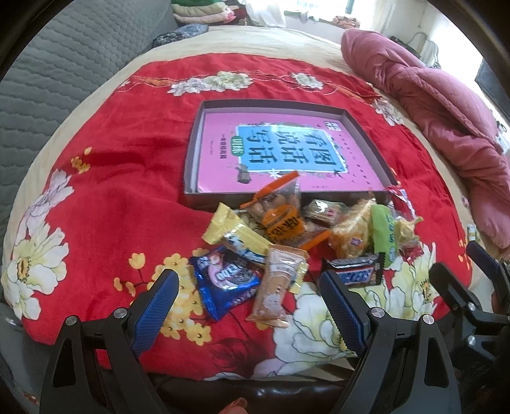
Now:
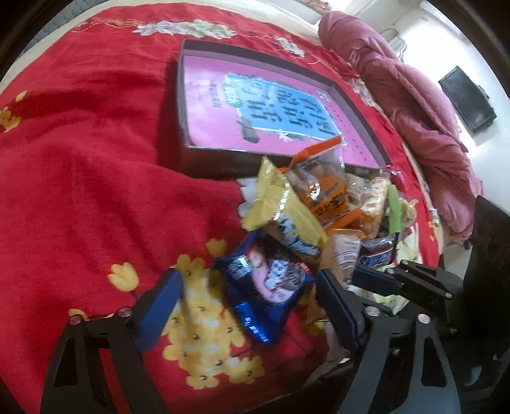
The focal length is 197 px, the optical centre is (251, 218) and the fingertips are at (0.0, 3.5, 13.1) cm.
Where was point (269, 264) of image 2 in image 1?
[225, 265]
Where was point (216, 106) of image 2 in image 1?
[222, 157]
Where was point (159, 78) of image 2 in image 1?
[183, 140]
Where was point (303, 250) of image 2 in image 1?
[255, 259]
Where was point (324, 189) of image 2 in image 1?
[279, 214]
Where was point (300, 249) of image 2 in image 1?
[253, 258]
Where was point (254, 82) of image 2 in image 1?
[260, 129]
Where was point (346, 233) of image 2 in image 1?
[284, 249]
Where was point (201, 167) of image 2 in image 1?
[199, 204]
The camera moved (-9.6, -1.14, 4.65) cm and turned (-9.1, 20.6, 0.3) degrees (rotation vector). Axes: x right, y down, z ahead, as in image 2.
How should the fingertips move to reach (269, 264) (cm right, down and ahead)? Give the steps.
In image 1: (225, 265)
Lens distortion: small
Without the rotation = (225, 265) rotated by (9.1, -20.6, -0.3) degrees = (148, 237)
Parallax in x = 148 − 269 = -121 px
Pixels from centre = 148 − 251 = -103 px
Depth = (focal length × move right − pixels from centre × move ahead) / parallax = (197 × (-9.6) − (-103) × 4.65) / (-121) = (-1891.2 − (-478.95)) / (-121) = -1412.25 / (-121) = 11.7 cm
Right of the camera = (x − centre x) × depth / focal length = (269 − 251) × 11.7 / 197 = 1.1 cm
Down from the camera = (y − centre y) × depth / focal length = (264 − 218) × 11.7 / 197 = 2.7 cm
Offset = (right, down, depth) − fingertips = (1.1, 2.7, 11.7) − (0.0, 3.5, 13.1) = (1.1, -0.8, -1.4) cm
Would closing now pinch that exact spot? maybe
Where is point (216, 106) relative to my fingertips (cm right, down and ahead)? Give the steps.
In image 1: (222, 157)
Lens distortion: significant, but it mostly cancels in the depth
Without the rotation = (222, 157) rotated by (9.1, -20.6, -0.3) degrees = (136, 109)
Parallax in x = 136 − 216 = -80 px
Pixels from centre = 136 − 251 = -115 px
Depth = (focal length × move right − pixels from centre × move ahead) / parallax = (197 × (-9.6) − (-115) × 4.65) / (-80) = (-1891.2 − (-534.75)) / (-80) = -1356.45 / (-80) = 17.0 cm
Right of the camera ≈ -3.4 cm
Down from the camera ≈ -11.0 cm
Offset = (right, down, depth) − fingertips = (-3.4, -11.0, 17.0) − (0.0, 3.5, 13.1) = (-3.4, -14.5, 3.9) cm
Would closing now pinch that exact spot? no
